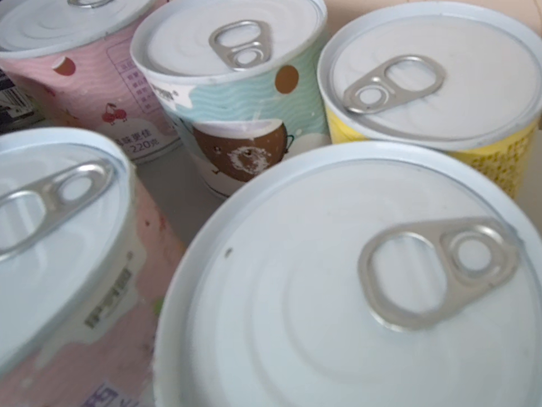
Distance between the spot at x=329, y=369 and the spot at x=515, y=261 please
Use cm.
3.9
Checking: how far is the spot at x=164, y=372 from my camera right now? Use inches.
2.8
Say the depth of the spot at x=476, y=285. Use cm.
6.4
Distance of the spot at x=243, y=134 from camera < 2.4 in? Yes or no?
No.
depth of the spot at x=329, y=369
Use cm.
6.4
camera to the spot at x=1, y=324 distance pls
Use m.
0.091
